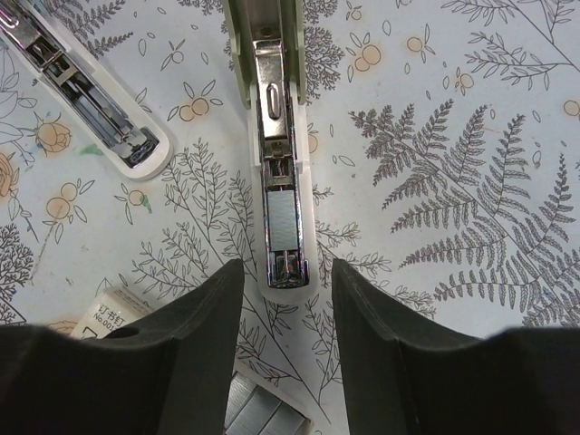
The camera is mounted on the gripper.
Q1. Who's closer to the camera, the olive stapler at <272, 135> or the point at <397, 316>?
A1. the point at <397, 316>

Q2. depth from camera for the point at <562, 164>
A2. about 0.181m

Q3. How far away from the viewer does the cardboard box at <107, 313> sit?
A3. about 0.159m

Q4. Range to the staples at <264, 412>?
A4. about 0.160m

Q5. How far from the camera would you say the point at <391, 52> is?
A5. about 0.190m

